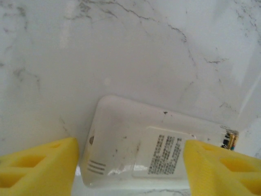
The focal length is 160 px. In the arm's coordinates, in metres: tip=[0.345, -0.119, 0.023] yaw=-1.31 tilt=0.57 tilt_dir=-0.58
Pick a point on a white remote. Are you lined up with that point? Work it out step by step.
White remote: at (122, 139)
Where the gripper would land: (131, 147)
Gap right in the picture ≈ -0.007 m
Gap up in the picture ≈ 0.008 m
Picture right, in the arm's axes = (cos(yaw), sin(yaw)) = (cos(-1.31), sin(-1.31)) = (0.258, -0.966)
Picture up, in the arm's axes = (-sin(yaw), cos(yaw)) = (0.966, 0.258)
Move = gap right × picture right + gap up × picture up = -0.007 × (0.258, -0.966) + 0.008 × (0.966, 0.258) = (0.006, 0.009) m
New position = tip + move = (0.345, -0.119) + (0.006, 0.009) = (0.351, -0.110) m
Distance to move = √(0.006² + 0.009²) = 0.011 m
Lined up (within 0.02 m)? 0.011 < 0.02, so yes
